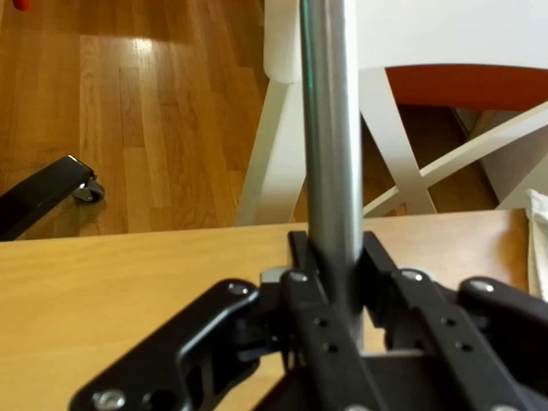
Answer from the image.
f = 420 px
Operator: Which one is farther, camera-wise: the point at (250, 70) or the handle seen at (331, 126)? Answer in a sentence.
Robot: Looking at the point at (250, 70) and the handle seen at (331, 126), the one further back is the point at (250, 70).
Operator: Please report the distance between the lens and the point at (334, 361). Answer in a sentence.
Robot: From the viewpoint of this photo, the point at (334, 361) is 8.5 cm away.
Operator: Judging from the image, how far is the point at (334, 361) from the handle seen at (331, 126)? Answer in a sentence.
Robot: The estimated distance from the handle seen at (331, 126) to the point at (334, 361) is 8.2 cm.
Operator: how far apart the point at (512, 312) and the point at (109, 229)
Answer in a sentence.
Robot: distance from the point at (512, 312) to the point at (109, 229) is roughly 99.3 cm
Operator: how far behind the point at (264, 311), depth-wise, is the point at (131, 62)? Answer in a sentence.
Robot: With the point at (264, 311) set to zero depth, the point at (131, 62) sits at 118.5 cm.
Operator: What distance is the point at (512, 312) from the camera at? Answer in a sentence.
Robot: From the viewpoint of this photo, the point at (512, 312) is 11.0 cm away.
